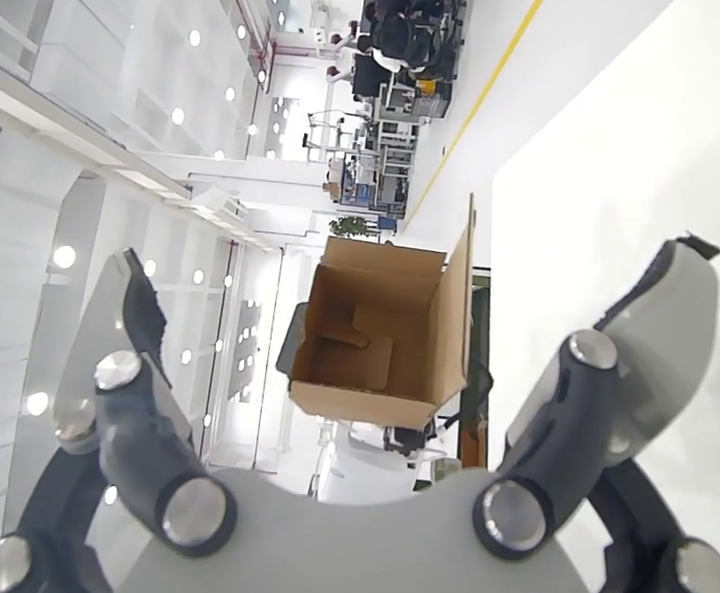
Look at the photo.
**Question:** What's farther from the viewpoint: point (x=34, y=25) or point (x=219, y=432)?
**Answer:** point (x=219, y=432)

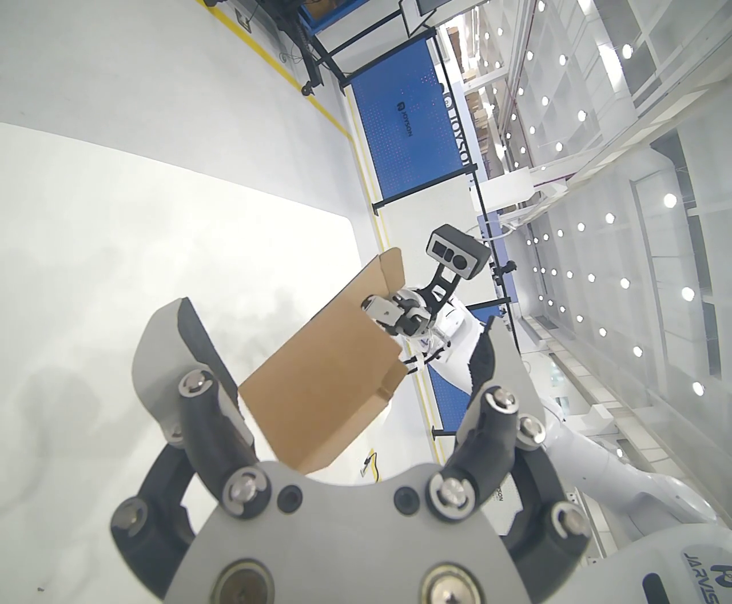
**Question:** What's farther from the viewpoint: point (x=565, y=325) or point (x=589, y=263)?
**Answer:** point (x=565, y=325)

